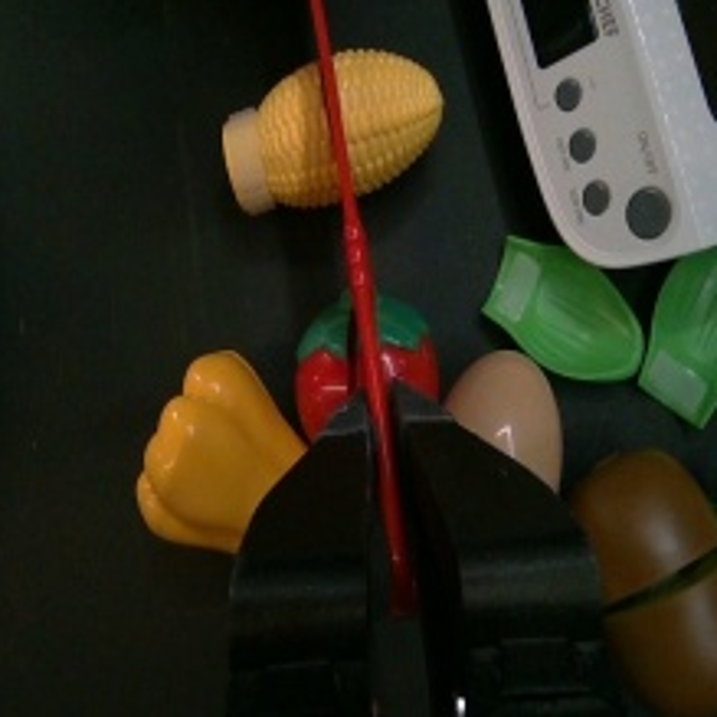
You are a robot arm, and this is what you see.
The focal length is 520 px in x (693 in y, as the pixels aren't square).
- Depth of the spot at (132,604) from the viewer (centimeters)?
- Around 20.3 cm
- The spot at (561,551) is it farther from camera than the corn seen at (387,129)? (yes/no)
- No
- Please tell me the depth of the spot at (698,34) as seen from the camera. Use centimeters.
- Around 17.4 cm
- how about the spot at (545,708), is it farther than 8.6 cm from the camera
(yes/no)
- No
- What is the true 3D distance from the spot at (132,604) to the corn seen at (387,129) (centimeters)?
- Around 16.8 cm
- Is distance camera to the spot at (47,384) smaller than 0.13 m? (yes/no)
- No
